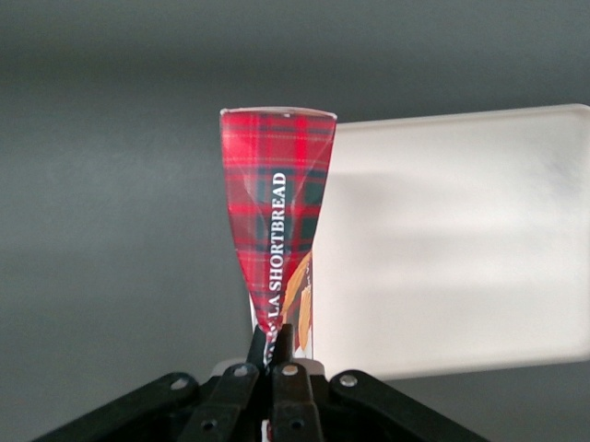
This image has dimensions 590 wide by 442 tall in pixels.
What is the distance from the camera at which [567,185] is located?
0.368m

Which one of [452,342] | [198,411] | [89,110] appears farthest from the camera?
[452,342]

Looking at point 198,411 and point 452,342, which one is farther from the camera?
point 452,342

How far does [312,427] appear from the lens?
0.084 meters

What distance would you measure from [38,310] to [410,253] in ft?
1.295

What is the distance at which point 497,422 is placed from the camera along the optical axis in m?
0.393

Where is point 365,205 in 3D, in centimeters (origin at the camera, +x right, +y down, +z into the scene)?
(7.0, -2.1, 36.7)

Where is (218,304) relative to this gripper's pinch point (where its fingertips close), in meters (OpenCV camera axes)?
(-0.071, 0.030, 0.211)

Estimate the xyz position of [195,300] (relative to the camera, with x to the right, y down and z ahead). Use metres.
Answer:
(-0.107, 0.079, 0.374)

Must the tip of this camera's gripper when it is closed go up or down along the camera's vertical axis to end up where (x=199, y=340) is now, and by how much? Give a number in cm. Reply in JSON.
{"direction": "down", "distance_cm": 6.9}

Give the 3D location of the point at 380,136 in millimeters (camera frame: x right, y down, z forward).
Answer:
(83, -90, 360)

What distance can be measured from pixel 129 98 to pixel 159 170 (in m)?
0.077

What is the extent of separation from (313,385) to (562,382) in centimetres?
41.2

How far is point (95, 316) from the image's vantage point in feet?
1.228

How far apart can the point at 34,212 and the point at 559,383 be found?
58.6cm

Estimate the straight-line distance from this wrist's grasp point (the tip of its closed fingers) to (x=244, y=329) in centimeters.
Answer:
22.6

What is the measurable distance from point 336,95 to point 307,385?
12.12 inches

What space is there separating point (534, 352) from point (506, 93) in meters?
0.276

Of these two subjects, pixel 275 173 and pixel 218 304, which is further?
pixel 218 304

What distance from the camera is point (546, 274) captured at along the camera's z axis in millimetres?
377

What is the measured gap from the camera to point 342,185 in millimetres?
364

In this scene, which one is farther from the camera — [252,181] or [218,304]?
[218,304]

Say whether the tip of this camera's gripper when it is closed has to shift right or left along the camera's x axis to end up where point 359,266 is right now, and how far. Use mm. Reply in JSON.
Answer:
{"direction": "right", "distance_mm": 77}

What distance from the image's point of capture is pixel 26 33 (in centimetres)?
34.7

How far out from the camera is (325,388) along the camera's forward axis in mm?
114

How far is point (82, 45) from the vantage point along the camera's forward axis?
0.348 metres

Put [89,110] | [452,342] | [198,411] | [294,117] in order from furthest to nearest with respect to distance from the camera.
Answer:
[452,342] → [89,110] → [294,117] → [198,411]
